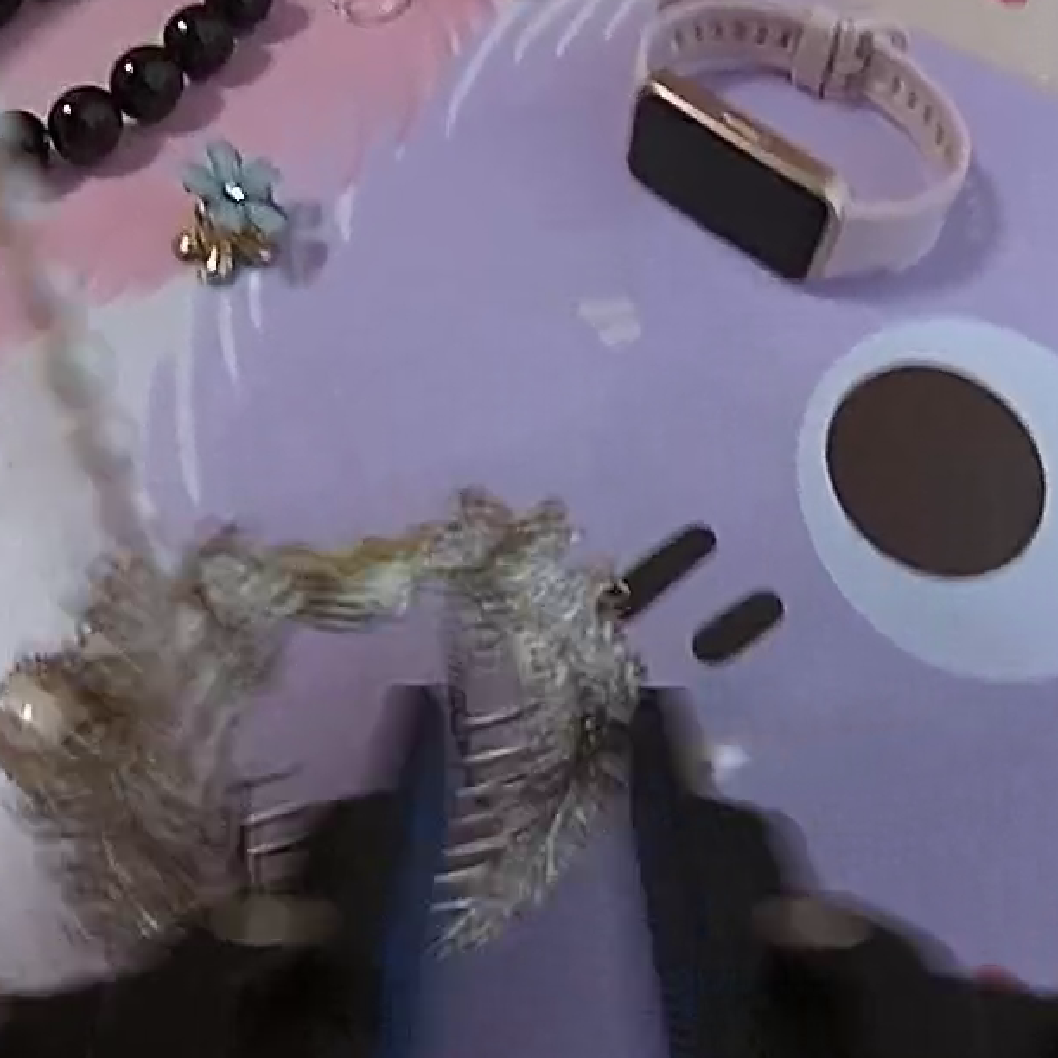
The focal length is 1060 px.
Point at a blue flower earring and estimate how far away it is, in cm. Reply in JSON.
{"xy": [239, 213], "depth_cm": 17.7}
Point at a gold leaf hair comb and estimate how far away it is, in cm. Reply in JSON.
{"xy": [516, 654], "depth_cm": 13.1}
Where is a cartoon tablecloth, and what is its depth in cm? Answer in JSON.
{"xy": [1051, 360], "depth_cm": 18.1}
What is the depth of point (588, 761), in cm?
12.8
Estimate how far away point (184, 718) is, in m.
0.13
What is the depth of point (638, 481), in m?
0.17
